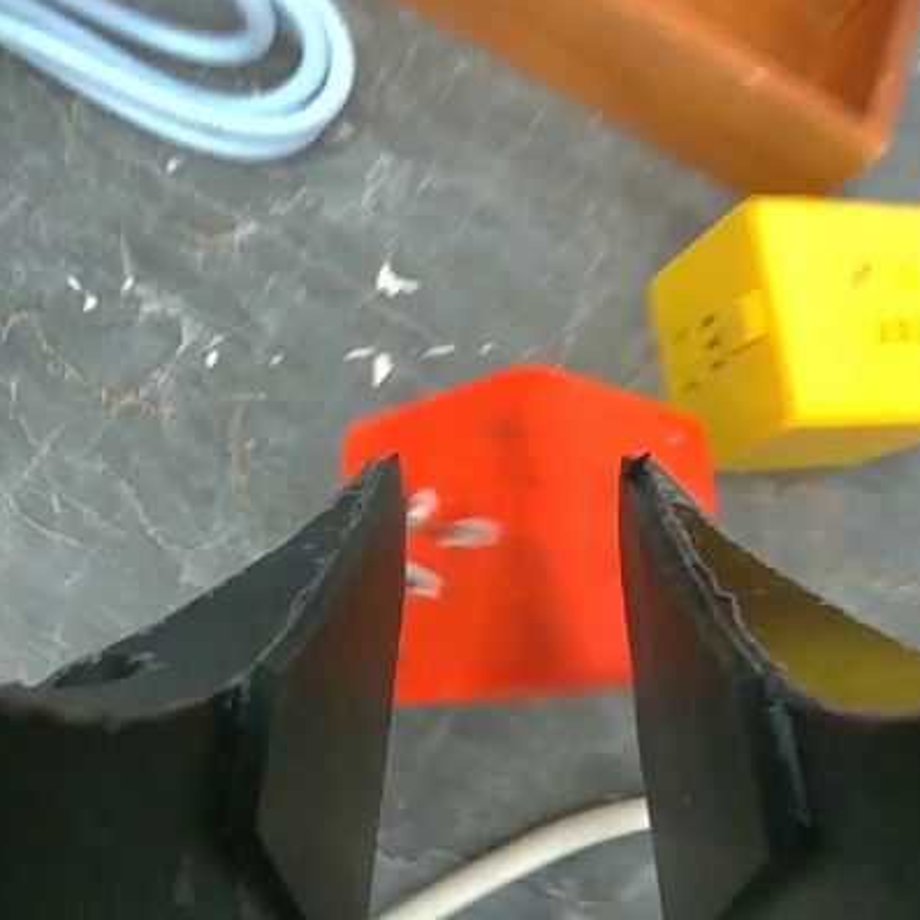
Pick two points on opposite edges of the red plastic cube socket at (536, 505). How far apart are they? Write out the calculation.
Physical size ≈ 6.2 cm
Edges: (507, 372), (577, 693)
Size in pixels = √((577 - 507)² + (693 - 372)²) = 329 px
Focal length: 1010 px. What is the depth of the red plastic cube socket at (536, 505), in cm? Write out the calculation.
Distance = focal length · physical size / size in pixels = 1010 · 6.2 / 329 = 19.0 cm
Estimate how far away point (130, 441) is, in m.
0.234
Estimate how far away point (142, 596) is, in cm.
22.5
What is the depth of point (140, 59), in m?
0.262
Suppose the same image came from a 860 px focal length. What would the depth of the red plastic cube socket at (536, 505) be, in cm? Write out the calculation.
Distance = focal length · physical size / size in pixels = 860 · 6.2 / 329 = 16.2 cm
